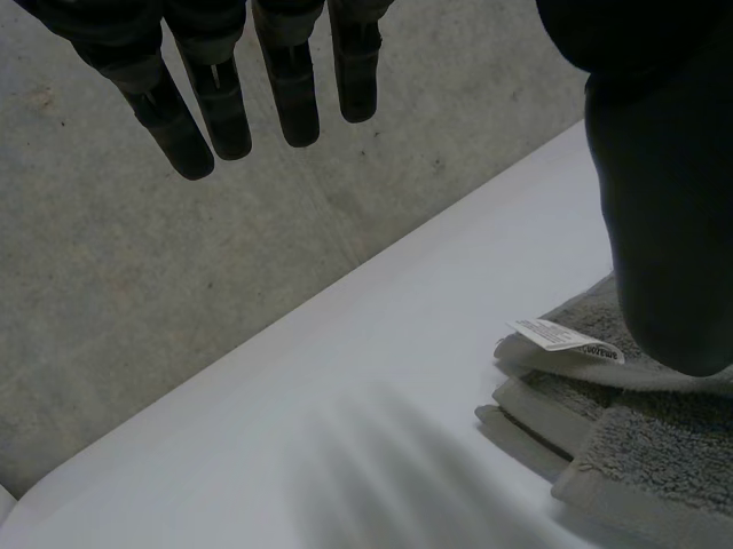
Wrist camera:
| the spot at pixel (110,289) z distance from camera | 61.2 cm. |
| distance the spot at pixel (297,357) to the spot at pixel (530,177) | 44.3 cm. |
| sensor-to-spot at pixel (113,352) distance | 62.2 cm. |
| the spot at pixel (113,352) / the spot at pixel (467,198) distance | 59.6 cm. |
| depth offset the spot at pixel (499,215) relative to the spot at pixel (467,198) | -18.0 cm. |
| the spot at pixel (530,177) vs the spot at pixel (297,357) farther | The spot at pixel (530,177). |
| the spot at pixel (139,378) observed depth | 63.8 cm. |
